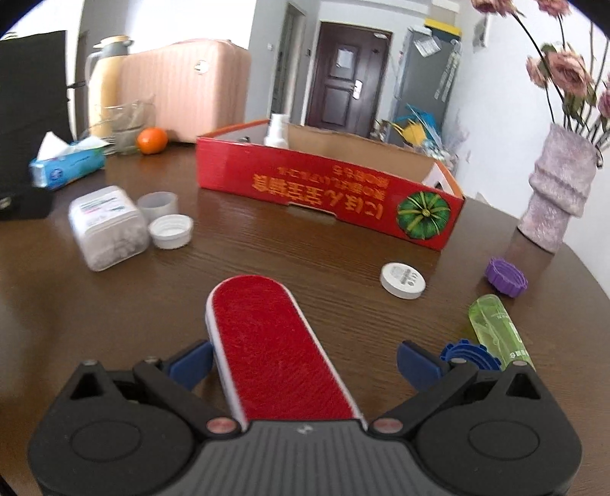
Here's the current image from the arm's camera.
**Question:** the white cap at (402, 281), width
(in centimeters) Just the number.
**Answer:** 4.1

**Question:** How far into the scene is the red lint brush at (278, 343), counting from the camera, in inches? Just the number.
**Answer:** 4.9

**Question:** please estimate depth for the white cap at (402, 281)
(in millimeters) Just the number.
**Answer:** 231

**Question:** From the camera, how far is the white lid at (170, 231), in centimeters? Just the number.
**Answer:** 22.8

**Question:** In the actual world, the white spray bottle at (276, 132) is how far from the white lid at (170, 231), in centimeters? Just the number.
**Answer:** 22.2

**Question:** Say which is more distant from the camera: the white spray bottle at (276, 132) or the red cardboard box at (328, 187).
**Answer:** white spray bottle

